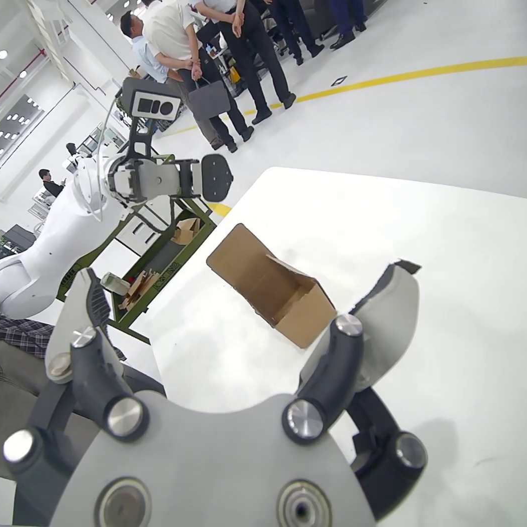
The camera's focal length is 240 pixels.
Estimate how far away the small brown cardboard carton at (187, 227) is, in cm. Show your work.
Actual size ≈ 14.4 cm
Opposite edges: (181, 245), (191, 218)
Apparent size = √((191 - 181)² + (245 - 218)²) = 29 px
Distance = focal length · actual size / apparent size = 240 · 14.4 / 29 = 119.2 cm
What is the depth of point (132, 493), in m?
0.04
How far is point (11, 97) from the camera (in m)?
4.42
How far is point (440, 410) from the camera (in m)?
0.22
